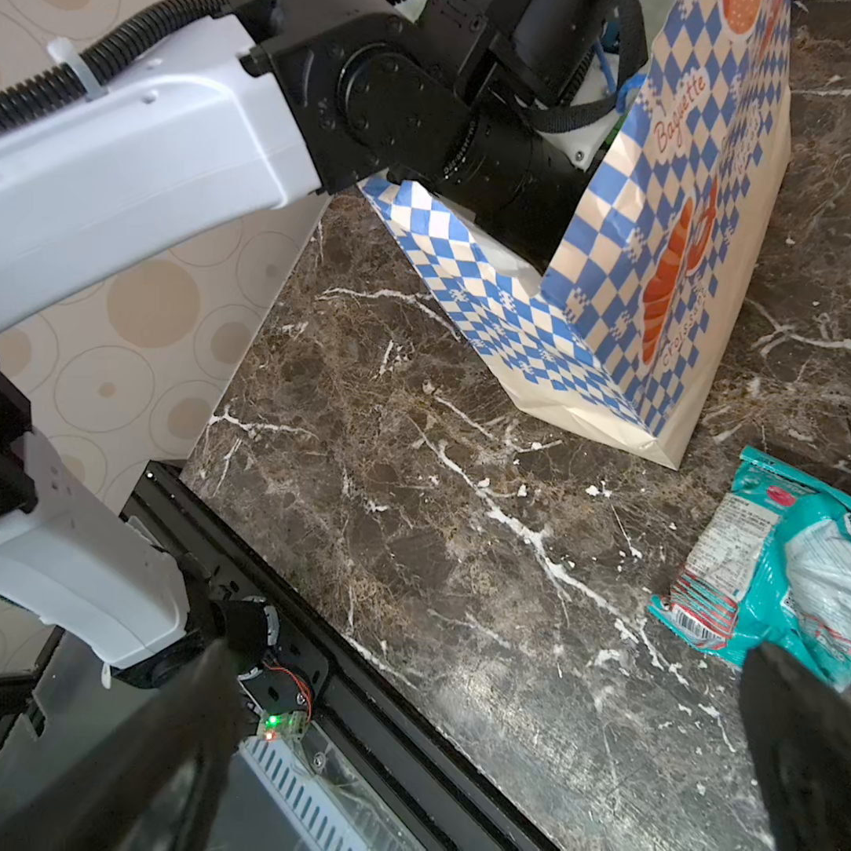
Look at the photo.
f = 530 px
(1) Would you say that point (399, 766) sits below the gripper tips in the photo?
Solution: Yes.
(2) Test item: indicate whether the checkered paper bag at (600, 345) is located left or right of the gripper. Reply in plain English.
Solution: Right, judging by the image.
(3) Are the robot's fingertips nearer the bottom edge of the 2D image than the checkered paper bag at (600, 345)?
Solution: Yes.
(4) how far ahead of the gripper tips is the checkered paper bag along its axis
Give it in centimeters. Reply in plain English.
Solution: Roughly 15.9 cm.
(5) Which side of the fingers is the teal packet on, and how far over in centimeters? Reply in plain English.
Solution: Just about 19.3 cm right.
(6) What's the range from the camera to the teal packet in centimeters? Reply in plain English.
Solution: Depth: 32.8 cm.
